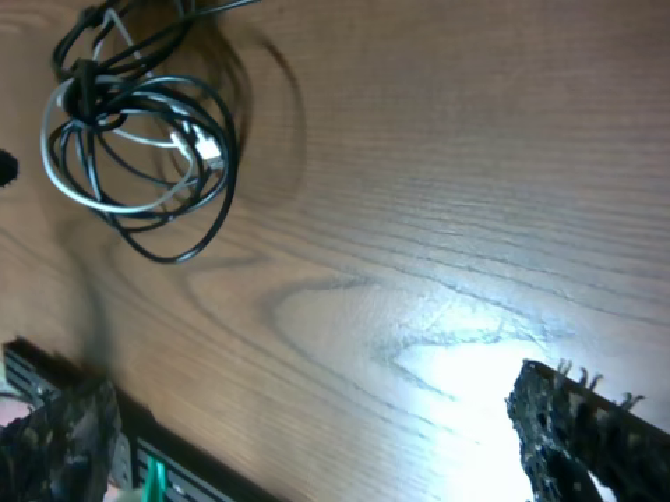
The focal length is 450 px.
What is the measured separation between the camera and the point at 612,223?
210mm

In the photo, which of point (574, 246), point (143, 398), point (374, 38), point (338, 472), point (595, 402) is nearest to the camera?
point (595, 402)

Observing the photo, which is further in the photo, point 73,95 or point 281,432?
point 281,432

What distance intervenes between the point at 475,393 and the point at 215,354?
21.1cm

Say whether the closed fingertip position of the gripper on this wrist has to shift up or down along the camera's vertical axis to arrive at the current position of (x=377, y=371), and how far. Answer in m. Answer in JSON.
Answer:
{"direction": "down", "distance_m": 0.042}

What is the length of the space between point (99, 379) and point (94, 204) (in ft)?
0.945

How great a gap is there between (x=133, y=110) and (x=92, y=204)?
0.065 metres

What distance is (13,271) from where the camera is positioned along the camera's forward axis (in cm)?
56.3

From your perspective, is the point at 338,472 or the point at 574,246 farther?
the point at 338,472

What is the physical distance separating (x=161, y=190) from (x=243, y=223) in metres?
0.096

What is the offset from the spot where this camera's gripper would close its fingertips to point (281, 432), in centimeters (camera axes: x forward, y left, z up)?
(25.2, 3.5, -10.6)

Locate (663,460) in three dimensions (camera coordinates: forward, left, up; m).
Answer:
(0.064, -0.044, -0.028)

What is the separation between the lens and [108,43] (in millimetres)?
375

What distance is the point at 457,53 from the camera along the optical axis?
0.756 feet

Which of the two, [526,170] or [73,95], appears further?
[73,95]

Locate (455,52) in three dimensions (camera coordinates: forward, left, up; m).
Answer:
(0.231, -0.060, 0.100)

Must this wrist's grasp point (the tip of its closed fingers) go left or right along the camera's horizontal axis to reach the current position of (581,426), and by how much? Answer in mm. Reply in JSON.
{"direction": "right", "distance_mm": 49}

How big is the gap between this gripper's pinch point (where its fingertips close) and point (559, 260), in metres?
0.175

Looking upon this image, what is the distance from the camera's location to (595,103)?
0.205 meters

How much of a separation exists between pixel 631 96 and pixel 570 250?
70 mm

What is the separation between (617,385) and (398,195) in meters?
0.141

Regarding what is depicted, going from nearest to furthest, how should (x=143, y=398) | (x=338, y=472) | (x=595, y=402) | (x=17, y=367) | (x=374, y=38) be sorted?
1. (x=595, y=402)
2. (x=374, y=38)
3. (x=338, y=472)
4. (x=143, y=398)
5. (x=17, y=367)

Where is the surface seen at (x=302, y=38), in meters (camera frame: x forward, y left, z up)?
(0.275, 0.020, 0.130)

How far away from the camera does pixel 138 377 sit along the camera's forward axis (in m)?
0.443

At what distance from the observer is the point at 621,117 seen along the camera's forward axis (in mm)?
201

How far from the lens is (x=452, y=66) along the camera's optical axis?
9.17 inches

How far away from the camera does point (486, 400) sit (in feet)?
0.838
